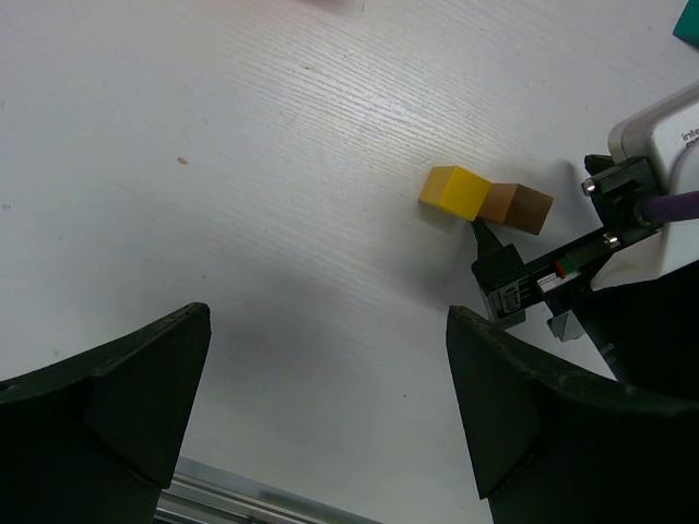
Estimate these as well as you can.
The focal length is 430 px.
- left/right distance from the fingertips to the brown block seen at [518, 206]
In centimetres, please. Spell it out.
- ten centimetres to the right
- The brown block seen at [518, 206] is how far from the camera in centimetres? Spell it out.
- twenty-three centimetres
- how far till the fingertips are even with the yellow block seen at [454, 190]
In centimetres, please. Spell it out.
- eleven centimetres
